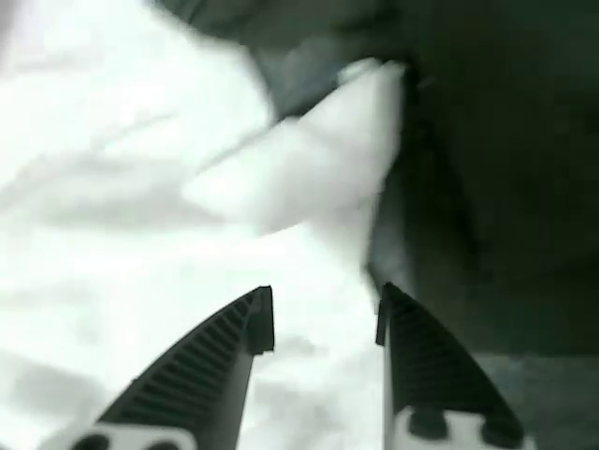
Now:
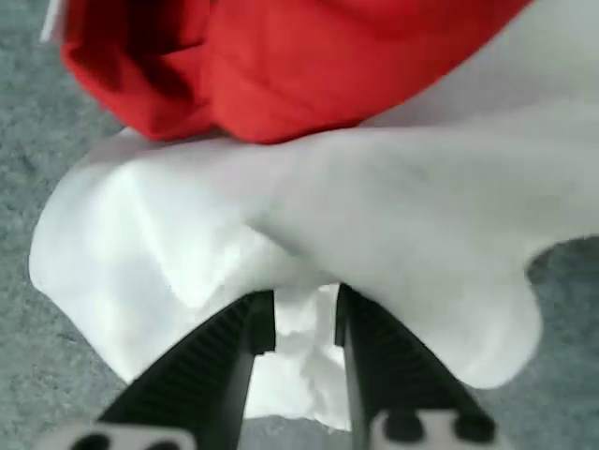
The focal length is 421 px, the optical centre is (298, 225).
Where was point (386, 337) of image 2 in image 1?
on the gripper
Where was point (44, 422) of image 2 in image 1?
out of view
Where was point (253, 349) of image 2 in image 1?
on the gripper
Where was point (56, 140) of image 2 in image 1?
out of view
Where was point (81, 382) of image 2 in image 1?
out of view
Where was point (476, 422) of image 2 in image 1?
on the gripper
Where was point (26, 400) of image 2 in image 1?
out of view
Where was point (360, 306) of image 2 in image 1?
on the gripper
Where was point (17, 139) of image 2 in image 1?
out of view
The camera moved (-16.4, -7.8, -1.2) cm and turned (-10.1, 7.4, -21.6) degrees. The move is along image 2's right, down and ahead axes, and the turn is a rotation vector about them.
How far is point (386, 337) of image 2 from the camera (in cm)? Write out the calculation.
Same point in image 1: it moves with the camera, so can't triangulate
Depth by eye ~ 10.6 cm
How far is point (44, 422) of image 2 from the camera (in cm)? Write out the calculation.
Same point in image 1: out of view, so can't triangulate
Depth by eye ~ 22.7 cm
